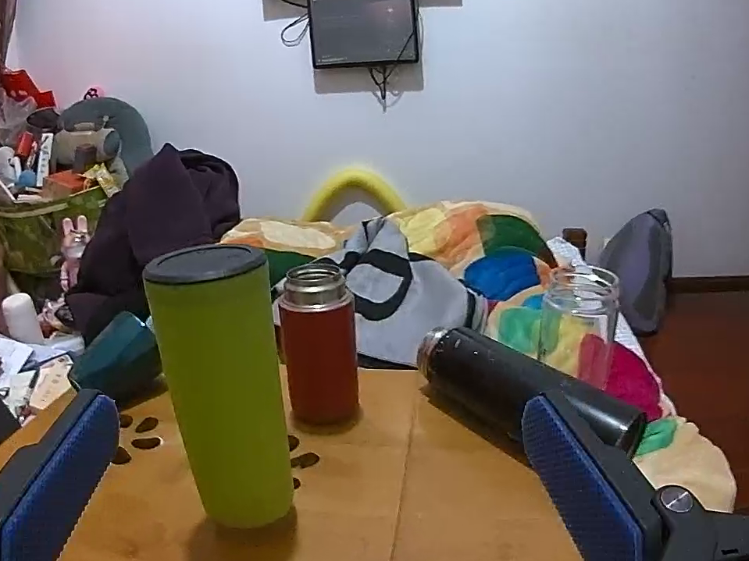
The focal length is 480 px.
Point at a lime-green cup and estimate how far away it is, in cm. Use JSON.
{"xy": [208, 294], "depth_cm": 21.8}
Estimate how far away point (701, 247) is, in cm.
165.5
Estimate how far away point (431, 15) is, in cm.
161.9
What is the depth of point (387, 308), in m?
0.669
